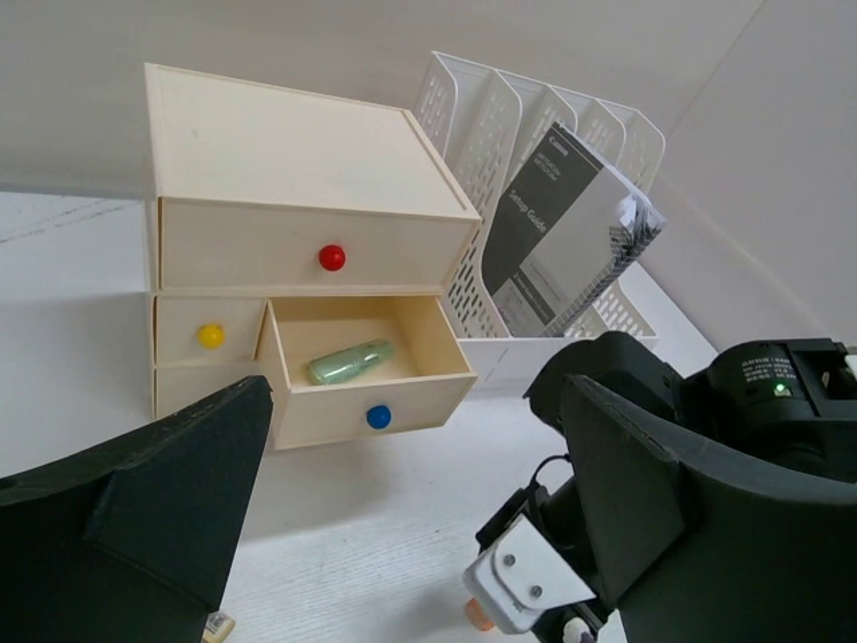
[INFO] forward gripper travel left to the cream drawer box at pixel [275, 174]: 22.1 cm
